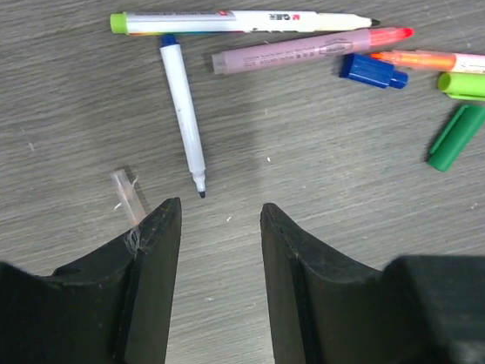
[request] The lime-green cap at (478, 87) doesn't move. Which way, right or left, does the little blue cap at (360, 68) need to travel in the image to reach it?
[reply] right
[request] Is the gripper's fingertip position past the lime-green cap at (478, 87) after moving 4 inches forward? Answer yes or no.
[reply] yes
